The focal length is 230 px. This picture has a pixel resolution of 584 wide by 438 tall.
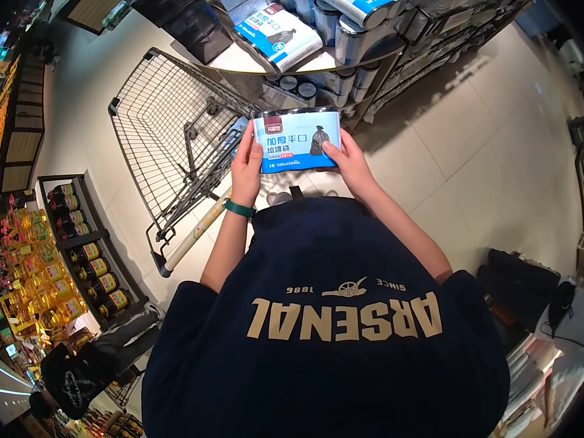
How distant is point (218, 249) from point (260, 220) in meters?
0.173

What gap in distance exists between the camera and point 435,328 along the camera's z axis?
0.181 meters

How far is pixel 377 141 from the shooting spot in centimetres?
124.9

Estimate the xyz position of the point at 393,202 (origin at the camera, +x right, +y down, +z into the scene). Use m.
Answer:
(0.181, -0.030, 0.373)

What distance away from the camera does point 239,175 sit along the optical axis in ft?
1.280

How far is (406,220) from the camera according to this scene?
14.14 inches

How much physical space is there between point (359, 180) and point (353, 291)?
20.7 cm

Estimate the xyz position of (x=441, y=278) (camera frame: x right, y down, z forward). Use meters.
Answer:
(0.273, 0.106, 0.330)

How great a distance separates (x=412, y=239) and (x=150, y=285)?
191.3 centimetres

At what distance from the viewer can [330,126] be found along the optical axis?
38.2 centimetres

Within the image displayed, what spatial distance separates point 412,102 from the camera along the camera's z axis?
1123 mm

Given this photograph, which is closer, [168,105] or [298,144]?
[298,144]

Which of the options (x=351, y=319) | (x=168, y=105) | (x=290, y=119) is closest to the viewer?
(x=351, y=319)

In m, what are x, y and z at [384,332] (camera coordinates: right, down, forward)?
(0.095, 0.114, 0.192)

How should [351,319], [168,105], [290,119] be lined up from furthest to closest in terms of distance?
[168,105] → [290,119] → [351,319]

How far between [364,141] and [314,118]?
3.290 ft

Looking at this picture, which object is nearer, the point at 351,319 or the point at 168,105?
the point at 351,319

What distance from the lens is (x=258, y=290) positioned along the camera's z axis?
28.1cm

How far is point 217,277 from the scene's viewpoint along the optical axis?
38.1 centimetres

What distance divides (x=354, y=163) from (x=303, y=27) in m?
0.278

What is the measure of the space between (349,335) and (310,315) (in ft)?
0.157

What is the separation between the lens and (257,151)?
14.98 inches
